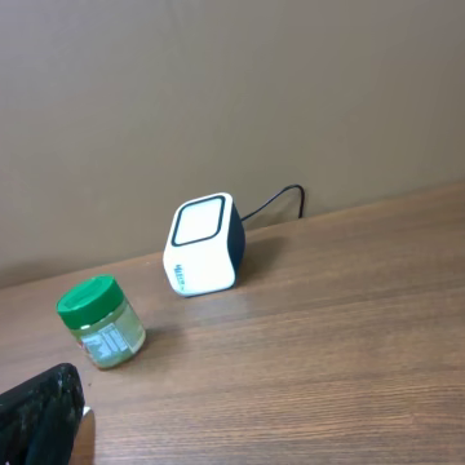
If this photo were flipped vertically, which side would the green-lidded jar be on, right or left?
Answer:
left
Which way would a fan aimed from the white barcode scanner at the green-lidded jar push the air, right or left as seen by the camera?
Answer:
left
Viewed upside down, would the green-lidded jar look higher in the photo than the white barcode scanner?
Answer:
yes
